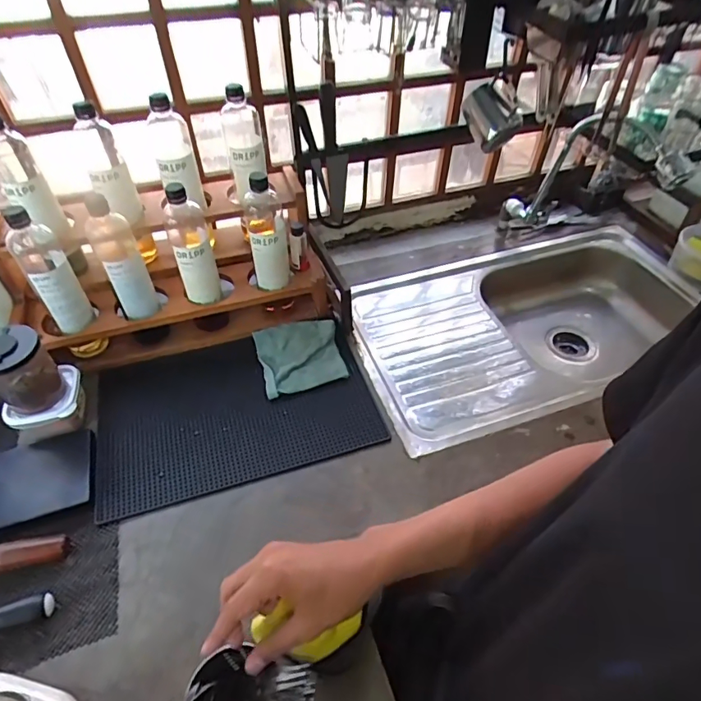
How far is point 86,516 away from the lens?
0.67 m

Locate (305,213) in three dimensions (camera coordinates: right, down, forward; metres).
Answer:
(-0.088, -0.270, 0.930)

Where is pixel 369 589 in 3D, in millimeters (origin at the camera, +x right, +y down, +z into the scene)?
(17, 207, 408)

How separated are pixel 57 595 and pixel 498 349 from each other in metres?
0.81

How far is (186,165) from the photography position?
828mm

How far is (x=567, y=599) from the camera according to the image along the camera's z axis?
231 mm

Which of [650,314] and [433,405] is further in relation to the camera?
[650,314]

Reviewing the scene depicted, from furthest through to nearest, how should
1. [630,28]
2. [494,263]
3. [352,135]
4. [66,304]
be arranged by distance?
[352,135], [494,263], [66,304], [630,28]

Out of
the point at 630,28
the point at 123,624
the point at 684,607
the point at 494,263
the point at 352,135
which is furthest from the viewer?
the point at 352,135

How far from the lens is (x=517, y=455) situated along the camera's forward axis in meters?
0.74

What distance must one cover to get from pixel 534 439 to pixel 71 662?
2.302 ft

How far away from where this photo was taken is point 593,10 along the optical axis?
67.3cm

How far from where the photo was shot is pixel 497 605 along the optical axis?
1.035 feet

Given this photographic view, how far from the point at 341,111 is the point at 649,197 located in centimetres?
98.8

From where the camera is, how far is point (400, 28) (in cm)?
82.6

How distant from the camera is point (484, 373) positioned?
0.89 meters

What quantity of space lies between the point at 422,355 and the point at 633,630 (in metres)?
0.74

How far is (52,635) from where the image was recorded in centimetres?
57.8

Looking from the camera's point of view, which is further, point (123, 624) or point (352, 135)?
point (352, 135)

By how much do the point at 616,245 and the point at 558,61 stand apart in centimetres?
61.3

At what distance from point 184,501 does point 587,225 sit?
1.11 metres

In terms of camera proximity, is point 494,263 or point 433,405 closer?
point 433,405

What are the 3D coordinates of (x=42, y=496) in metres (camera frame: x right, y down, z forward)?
(-0.450, 0.213, 0.688)
